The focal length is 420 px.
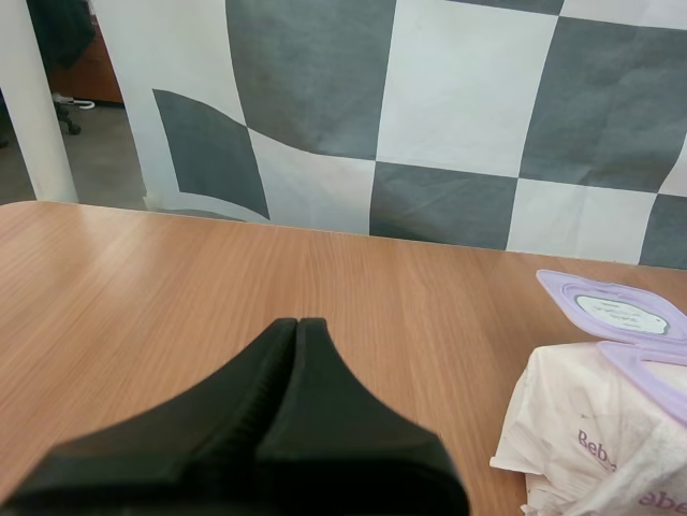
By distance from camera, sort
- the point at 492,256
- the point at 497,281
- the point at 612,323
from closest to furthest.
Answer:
the point at 612,323
the point at 497,281
the point at 492,256

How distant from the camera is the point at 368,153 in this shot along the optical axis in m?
0.43

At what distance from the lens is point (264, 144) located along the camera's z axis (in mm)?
444

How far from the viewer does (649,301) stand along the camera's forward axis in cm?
29.1

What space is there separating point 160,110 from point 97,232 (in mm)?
148

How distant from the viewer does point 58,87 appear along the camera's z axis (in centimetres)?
261.6

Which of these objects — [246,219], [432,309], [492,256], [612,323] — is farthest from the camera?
[246,219]

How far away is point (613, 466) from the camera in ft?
0.61

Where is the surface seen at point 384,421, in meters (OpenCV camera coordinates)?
(0.006, 0.027, 0.068)

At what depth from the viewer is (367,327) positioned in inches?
13.06

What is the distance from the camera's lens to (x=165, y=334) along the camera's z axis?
30.0cm

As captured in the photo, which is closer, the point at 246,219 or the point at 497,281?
the point at 497,281

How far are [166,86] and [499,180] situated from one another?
0.36 metres

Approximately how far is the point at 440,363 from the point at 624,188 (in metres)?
0.31

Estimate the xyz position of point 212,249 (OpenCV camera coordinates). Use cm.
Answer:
(-13.2, -0.6, 39.7)

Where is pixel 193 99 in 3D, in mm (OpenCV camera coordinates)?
(-165, -164, 434)

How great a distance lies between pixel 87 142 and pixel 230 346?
2511 millimetres

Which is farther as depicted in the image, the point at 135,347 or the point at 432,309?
the point at 432,309

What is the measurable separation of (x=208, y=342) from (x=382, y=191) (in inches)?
9.47

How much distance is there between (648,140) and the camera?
426 mm

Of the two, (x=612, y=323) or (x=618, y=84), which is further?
(x=618, y=84)

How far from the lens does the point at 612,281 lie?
433 mm

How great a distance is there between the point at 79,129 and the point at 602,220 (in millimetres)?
2759
